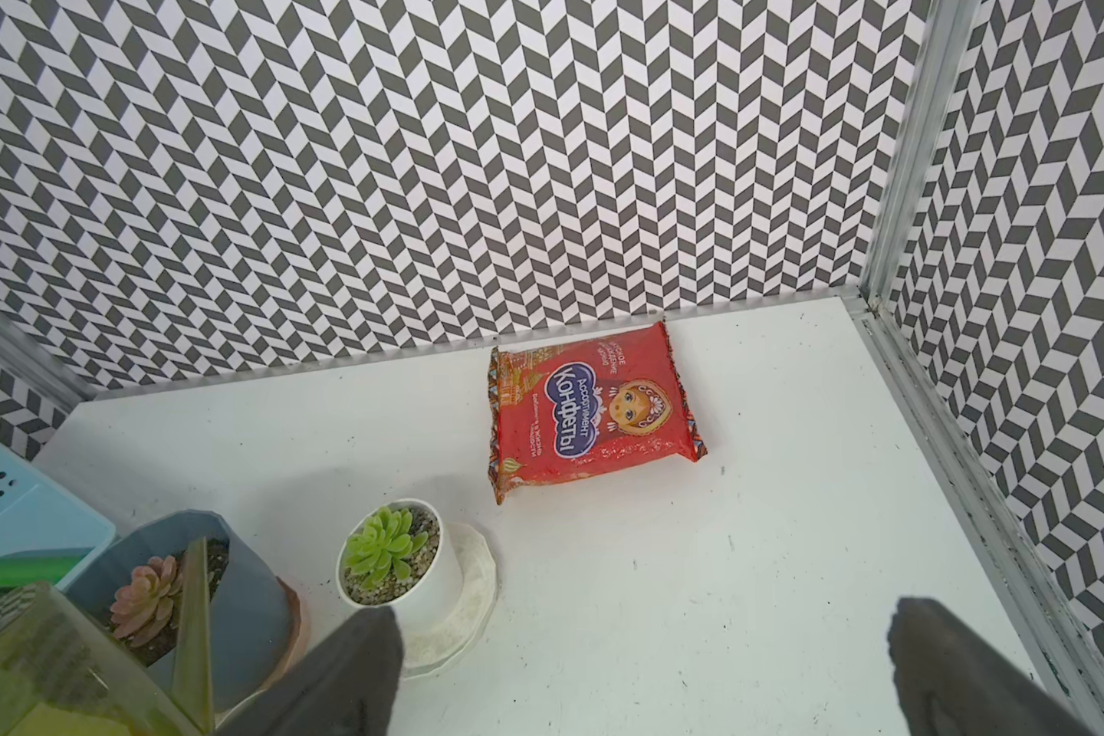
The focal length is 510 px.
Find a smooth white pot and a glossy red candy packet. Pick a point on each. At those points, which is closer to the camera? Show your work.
Smooth white pot: at (433, 579), depth ≈ 43.7 cm
Glossy red candy packet: at (592, 415), depth ≈ 57.9 cm
Comparison: 43.7 < 57.9
Answer: smooth white pot
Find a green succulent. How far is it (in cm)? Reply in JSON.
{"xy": [386, 546], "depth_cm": 44.3}
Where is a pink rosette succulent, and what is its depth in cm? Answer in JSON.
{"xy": [146, 594], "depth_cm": 41.8}
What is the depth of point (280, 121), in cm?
53.4
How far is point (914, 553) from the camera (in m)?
0.49
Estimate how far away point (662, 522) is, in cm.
53.3
